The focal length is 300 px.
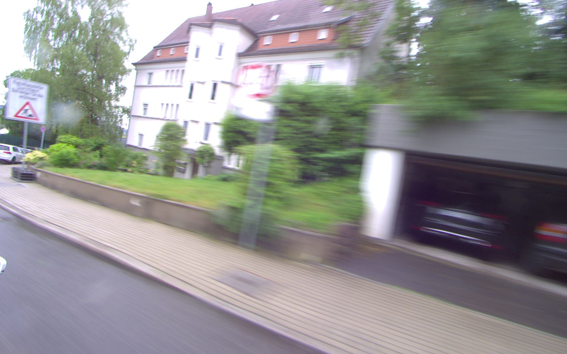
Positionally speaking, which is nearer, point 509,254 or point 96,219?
point 96,219

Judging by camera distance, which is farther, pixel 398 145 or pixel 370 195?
pixel 370 195

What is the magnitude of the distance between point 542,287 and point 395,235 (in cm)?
308

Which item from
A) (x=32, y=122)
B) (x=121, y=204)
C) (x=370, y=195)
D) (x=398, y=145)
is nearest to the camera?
(x=398, y=145)

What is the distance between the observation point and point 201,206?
21.5ft

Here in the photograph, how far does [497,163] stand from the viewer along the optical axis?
5536 millimetres

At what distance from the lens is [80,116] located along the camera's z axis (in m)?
28.5

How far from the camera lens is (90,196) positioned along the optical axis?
350 inches

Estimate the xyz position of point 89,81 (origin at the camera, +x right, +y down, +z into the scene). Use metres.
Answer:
(-17.46, -8.25, 27.65)

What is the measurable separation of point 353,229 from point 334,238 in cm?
49

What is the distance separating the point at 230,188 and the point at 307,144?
2.59 meters

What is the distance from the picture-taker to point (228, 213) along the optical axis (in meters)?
5.96

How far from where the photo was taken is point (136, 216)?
742 cm

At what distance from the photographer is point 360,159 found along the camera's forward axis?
302 inches

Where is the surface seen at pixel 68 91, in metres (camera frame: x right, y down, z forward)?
(-18.72, -7.19, 26.71)

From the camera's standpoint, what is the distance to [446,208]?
21.9ft

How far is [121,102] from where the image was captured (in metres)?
34.2

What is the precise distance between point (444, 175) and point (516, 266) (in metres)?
4.82

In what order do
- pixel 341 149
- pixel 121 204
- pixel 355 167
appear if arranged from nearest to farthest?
pixel 355 167 → pixel 121 204 → pixel 341 149

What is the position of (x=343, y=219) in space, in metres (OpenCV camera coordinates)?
(1.17, 0.80, 5.85)

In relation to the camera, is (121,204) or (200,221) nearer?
(200,221)

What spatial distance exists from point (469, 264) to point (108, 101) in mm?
33501

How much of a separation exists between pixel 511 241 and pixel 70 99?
32448 mm
